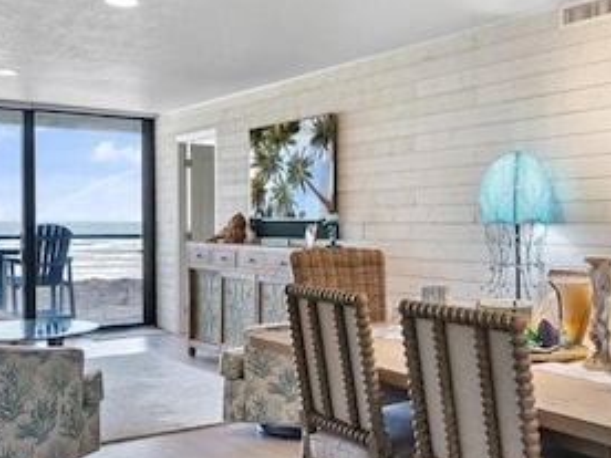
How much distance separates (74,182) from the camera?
8.79 meters

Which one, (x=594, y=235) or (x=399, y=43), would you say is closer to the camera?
(x=594, y=235)

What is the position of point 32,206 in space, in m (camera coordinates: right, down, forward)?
(-2.67, -0.21, 8.54)

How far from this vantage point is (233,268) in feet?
21.8

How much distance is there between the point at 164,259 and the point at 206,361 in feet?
7.42

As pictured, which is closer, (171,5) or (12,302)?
(171,5)

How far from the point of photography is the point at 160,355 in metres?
7.17

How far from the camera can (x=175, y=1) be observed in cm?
431

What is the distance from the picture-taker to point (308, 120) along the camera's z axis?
20.4 feet

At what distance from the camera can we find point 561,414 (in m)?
1.76

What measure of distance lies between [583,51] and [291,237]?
3.23 metres

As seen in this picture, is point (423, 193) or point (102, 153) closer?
point (423, 193)

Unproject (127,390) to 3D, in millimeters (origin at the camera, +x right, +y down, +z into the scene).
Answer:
(-1196, 1122, 5746)

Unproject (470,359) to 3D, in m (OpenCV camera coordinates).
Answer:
(0.40, 0.32, 1.89)

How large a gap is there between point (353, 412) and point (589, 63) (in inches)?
94.5

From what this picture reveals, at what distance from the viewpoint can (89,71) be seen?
21.3 feet

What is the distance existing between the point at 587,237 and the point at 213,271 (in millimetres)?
3830

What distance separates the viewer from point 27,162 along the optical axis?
8525 millimetres

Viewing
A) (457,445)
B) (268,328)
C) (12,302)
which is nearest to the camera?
(457,445)

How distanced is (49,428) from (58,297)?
5.44 m

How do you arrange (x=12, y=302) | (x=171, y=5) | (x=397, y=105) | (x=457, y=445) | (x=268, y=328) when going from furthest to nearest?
(x=12, y=302)
(x=397, y=105)
(x=171, y=5)
(x=268, y=328)
(x=457, y=445)

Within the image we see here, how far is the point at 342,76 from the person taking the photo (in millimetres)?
5871

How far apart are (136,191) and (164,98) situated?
5.50 ft
